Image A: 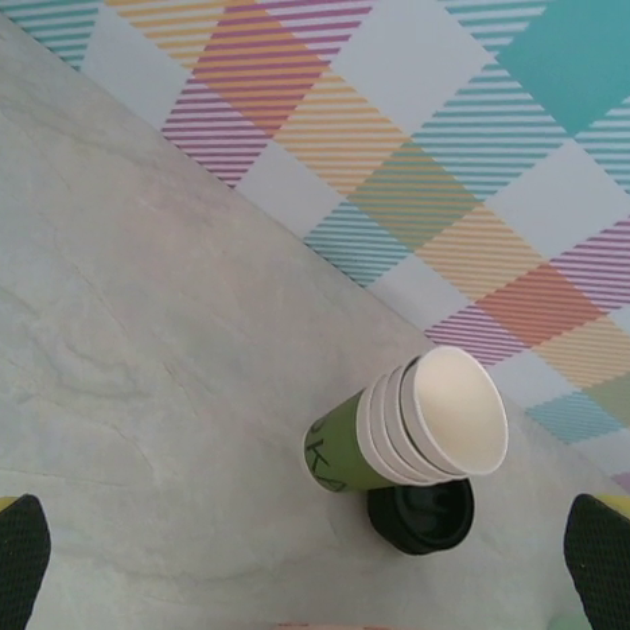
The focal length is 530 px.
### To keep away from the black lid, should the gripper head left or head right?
left

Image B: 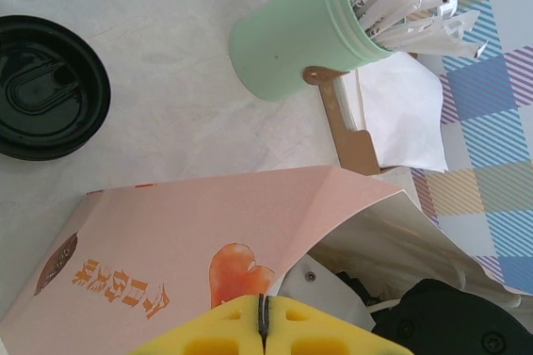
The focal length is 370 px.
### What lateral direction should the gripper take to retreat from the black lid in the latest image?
right

